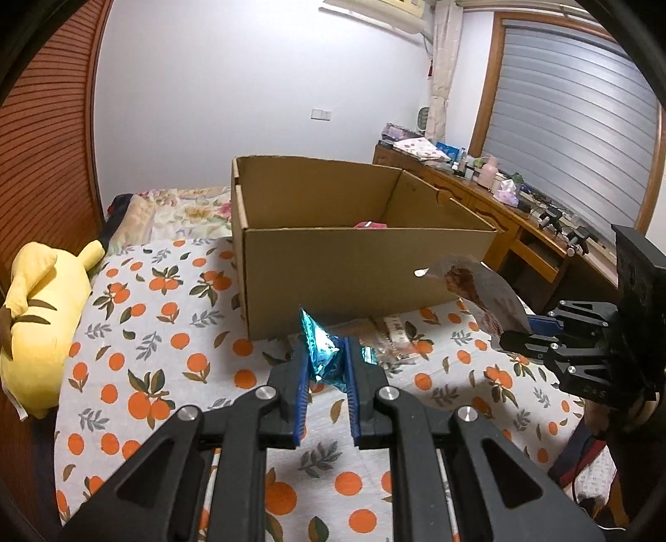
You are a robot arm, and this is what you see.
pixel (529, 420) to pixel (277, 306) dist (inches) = 12
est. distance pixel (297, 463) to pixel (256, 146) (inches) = 83
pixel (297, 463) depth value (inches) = 6
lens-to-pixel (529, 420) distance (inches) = 8
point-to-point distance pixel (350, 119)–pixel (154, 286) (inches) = 86
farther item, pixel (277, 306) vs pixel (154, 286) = pixel (154, 286)
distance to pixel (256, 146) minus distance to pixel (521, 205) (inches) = 21
